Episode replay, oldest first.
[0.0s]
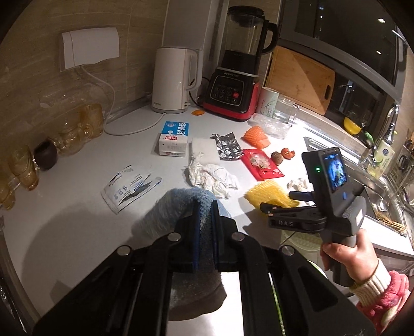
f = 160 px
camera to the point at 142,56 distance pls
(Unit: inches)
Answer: Looks like 18.8in.
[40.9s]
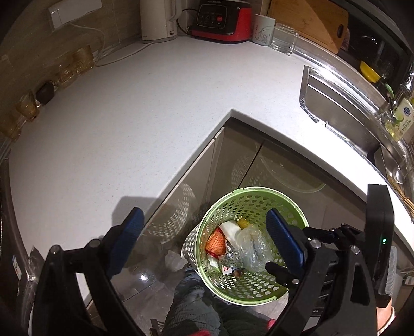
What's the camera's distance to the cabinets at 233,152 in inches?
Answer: About 14.0in.
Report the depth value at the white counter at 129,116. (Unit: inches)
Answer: I'd say 9.2in.
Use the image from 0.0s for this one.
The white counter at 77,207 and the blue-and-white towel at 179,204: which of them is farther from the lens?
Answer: Probably the white counter.
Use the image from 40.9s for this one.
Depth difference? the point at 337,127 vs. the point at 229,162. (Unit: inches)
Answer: The point at 337,127 is 5.2in farther back.
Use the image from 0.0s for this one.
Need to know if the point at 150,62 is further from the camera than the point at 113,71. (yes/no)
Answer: Yes.
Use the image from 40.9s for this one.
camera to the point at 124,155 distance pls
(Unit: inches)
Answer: Somewhere near 7.7in.
